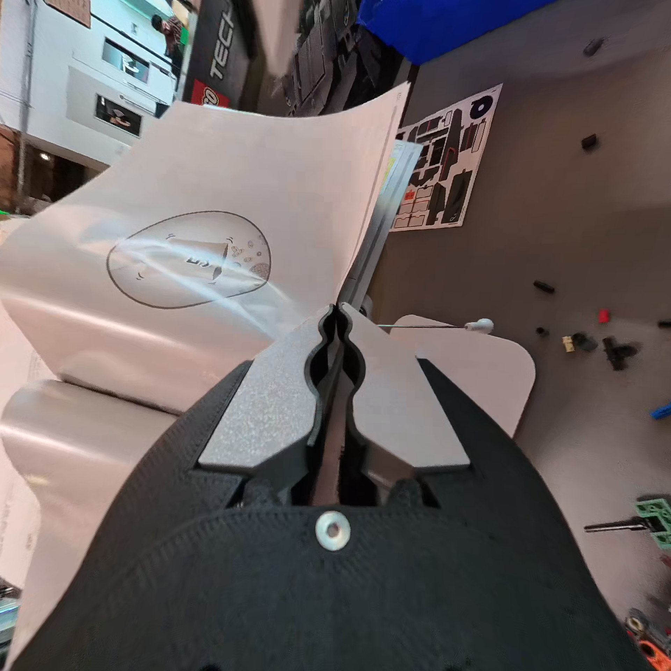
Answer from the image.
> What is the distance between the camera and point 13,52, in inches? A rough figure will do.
174 in or so.
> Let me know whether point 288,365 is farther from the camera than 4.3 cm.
yes
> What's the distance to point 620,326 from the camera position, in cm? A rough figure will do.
About 20 cm.
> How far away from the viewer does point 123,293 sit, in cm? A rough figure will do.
Its depth is about 15 cm.
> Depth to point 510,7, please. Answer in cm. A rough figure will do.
It's about 28 cm away.
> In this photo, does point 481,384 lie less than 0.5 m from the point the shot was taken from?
yes
